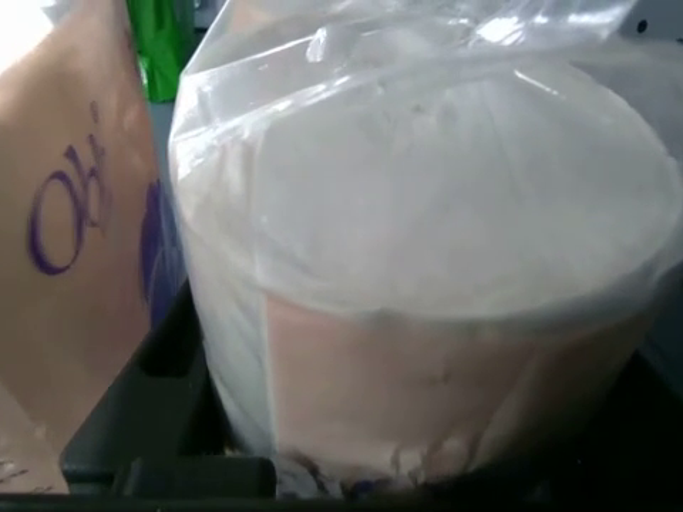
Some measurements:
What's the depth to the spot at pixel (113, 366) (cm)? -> around 12.3 centimetres
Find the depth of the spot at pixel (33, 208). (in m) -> around 0.087 metres
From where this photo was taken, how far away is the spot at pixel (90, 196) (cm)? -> around 10.5 centimetres
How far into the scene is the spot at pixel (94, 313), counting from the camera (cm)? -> around 11.2 centimetres
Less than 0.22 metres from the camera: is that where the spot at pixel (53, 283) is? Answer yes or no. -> yes
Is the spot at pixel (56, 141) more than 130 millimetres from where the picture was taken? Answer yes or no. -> no
